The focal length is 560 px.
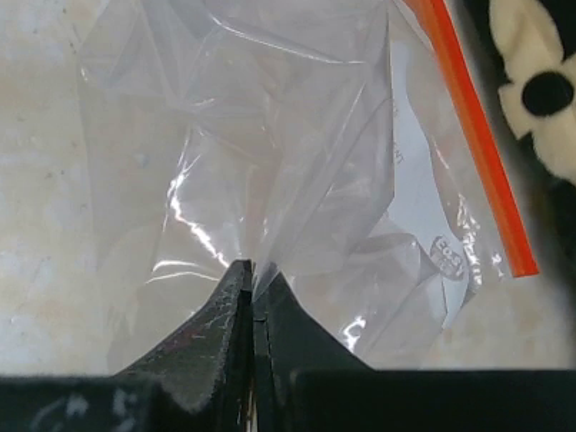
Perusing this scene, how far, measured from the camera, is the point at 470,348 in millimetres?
358

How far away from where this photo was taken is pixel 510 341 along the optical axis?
373 mm

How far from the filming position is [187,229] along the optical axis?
0.279 meters

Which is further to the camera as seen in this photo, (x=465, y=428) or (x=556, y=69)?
(x=556, y=69)

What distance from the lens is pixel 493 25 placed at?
1.229 feet

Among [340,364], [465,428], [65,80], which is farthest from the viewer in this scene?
[65,80]

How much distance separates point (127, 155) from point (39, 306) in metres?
0.085

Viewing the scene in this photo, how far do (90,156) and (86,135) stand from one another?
1.1 centimetres

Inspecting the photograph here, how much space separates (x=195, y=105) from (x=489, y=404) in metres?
0.271

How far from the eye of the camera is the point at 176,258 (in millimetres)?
278

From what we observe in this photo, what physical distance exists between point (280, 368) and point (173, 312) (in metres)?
0.207

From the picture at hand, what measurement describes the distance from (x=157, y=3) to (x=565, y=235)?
282 millimetres

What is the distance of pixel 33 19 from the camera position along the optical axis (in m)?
0.277

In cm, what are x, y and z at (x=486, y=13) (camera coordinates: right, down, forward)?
(13.5, -13.8, 37.9)

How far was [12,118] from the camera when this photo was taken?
10.39 inches

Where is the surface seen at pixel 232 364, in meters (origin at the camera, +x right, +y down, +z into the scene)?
(-0.008, 0.021, 0.082)

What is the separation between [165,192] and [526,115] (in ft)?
0.781

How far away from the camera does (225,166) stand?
0.280 m

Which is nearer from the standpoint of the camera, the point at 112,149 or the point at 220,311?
the point at 220,311

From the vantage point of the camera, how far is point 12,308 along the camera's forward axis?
249 mm

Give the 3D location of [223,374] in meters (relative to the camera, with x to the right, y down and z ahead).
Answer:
(-0.009, 0.022, 0.078)

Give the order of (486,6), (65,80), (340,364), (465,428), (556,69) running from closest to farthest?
(465,428), (340,364), (65,80), (556,69), (486,6)

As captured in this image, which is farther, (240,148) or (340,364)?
(240,148)
